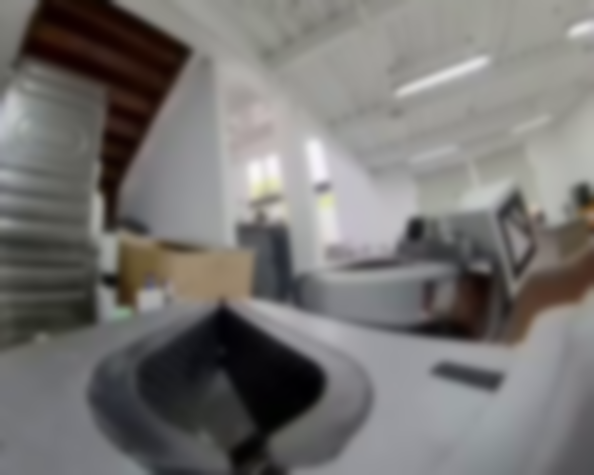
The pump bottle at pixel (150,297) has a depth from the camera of 68 cm.
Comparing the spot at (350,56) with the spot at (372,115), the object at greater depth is the spot at (372,115).
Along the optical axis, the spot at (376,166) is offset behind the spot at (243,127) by 245 cm.
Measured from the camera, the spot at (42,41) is 55 cm away.
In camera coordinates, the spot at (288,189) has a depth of 223 cm.
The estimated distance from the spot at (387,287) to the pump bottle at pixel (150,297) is 78 cm.
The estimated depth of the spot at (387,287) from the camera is 13 cm.
